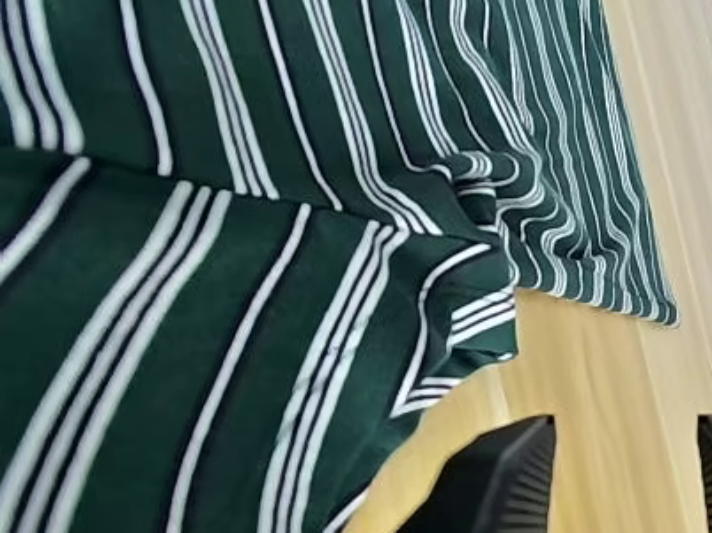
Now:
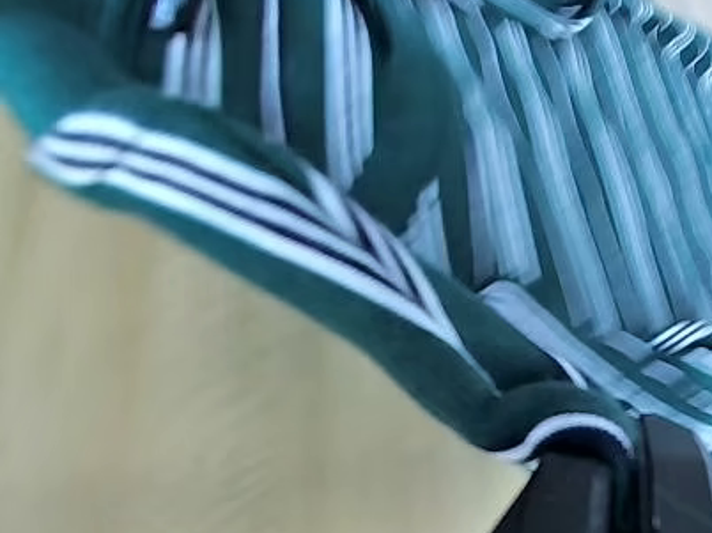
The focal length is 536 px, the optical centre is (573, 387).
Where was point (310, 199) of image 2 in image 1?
moved
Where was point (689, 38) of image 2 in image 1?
out of view
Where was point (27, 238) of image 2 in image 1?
out of view
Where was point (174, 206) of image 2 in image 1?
out of view
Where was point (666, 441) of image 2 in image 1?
on the gripper
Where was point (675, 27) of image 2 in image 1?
out of view
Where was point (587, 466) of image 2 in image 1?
on the gripper
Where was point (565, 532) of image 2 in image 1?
on the gripper
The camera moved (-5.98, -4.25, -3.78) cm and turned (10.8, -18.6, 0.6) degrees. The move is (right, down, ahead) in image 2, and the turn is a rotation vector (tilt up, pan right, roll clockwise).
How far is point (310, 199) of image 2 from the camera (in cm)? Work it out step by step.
In image 1: it moved, so can't triangulate
Depth by eye ≈ 10.0 cm
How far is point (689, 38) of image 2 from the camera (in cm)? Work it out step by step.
In image 1: out of view, so can't triangulate
Depth by eye ≈ 36.8 cm
